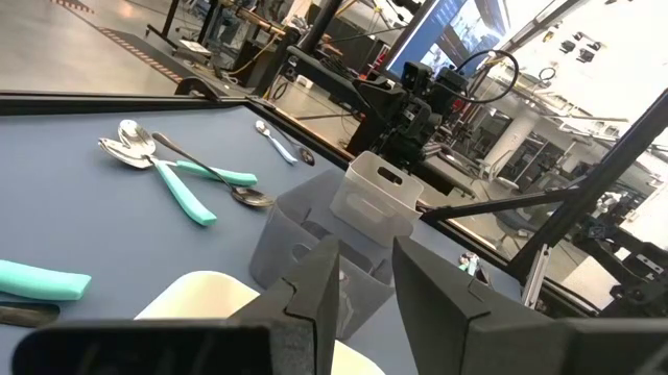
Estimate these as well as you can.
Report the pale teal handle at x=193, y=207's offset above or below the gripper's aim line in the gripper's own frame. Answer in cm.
down: 8.4
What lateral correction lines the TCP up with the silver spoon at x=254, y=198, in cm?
left: 12.3
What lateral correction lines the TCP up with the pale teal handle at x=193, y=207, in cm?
left: 16.3
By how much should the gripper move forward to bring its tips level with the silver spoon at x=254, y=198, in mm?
327
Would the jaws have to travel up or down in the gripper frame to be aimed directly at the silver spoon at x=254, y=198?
down
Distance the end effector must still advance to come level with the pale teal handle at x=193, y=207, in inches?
9.2
